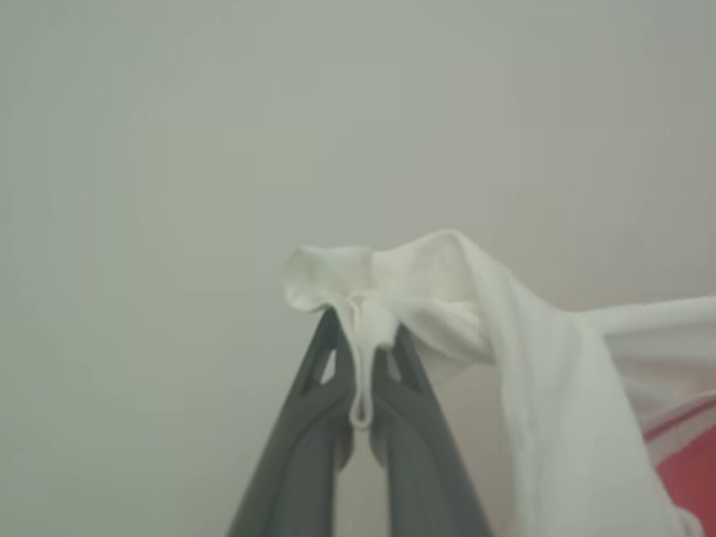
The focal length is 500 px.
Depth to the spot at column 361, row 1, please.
Looks like 30.1 centimetres.

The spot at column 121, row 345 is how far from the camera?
It's roughly 31.1 centimetres from the lens.

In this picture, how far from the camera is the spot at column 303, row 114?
It's about 30.8 centimetres away.

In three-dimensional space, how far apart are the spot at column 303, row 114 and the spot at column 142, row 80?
Approximately 9.1 centimetres.

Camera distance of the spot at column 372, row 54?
Its depth is about 30.6 centimetres.

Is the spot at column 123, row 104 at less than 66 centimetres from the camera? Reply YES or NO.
YES

